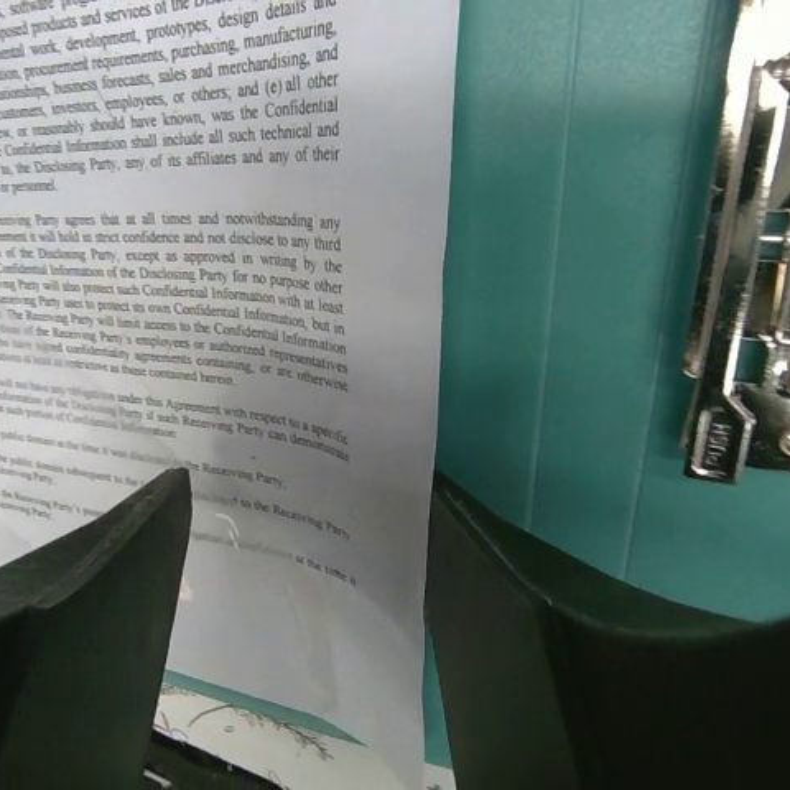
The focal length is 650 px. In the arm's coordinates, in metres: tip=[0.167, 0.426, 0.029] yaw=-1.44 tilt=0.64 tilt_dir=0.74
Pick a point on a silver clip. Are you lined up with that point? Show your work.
Silver clip: at (762, 311)
Spot straight below the gripper: (324, 461)
Offset right in the picture ≈ 0.083 m
Offset up in the picture ≈ 0.046 m
Picture right, in the arm's axes = (cos(yaw), sin(yaw)) = (cos(-1.44), sin(-1.44)) = (0.130, -0.991)
Picture up, in the arm's axes = (-sin(yaw), cos(yaw)) = (0.991, 0.130)
Move = offset right * picture right + offset up * picture up = 0.083 * (0.130, -0.991) + 0.046 * (0.991, 0.130) = (0.056, -0.076) m
Goal = tip + move = (0.167, 0.426) + (0.056, -0.076) = (0.223, 0.350) m
Length of the move = sqrt(0.056^2 + (-0.076)^2) = 0.094 m
Lined up (within 0.02 m)? 0.094 >= 0.02, so no
